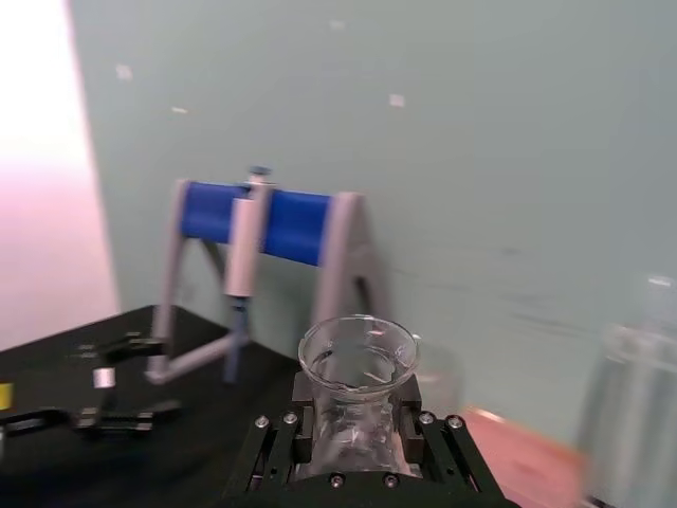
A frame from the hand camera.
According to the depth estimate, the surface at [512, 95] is 35.5 centimeters from the camera.
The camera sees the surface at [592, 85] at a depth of 31.6 centimeters.
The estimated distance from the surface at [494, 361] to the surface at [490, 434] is 7.0 centimeters.
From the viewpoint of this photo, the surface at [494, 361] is 42.0 centimeters away.
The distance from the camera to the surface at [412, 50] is 40.6 centimeters.
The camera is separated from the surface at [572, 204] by 34.3 centimeters.
